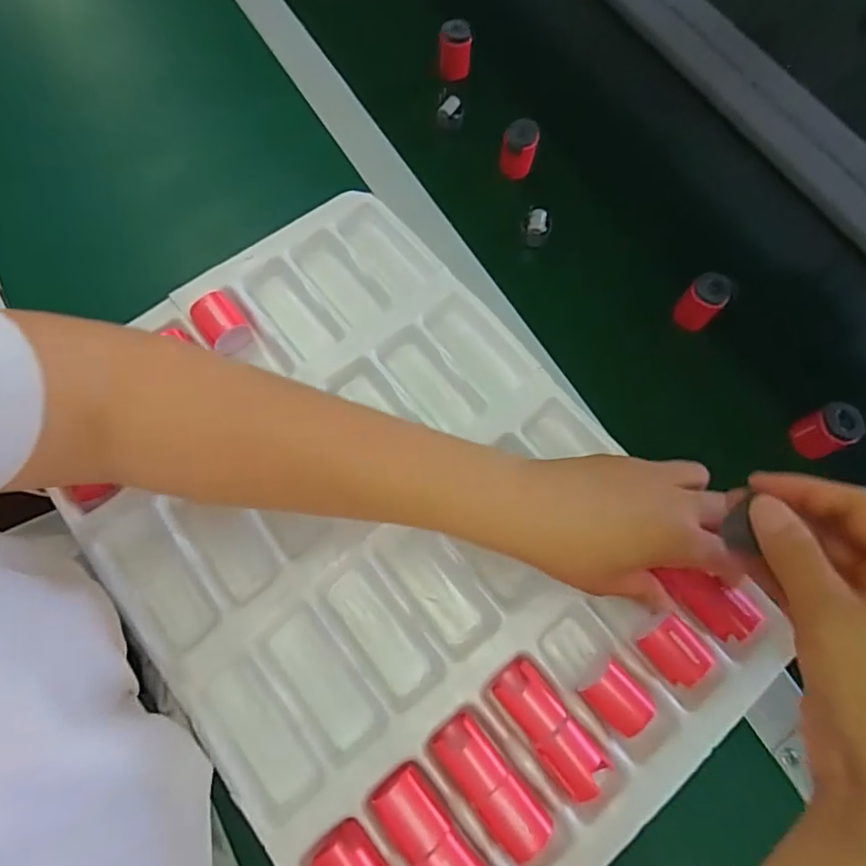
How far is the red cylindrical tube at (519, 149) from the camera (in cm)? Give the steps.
Opposite edges: (526, 117), (510, 180)
Real span ≈ 5.7 cm
Span in pixels = √((526 - 510)² + (180 - 117)²) = 65 px
Focal length ≈ 590 px
Depth = focal length × real span / span in pixels = 590 × 5.7 / 65 = 51.7 cm
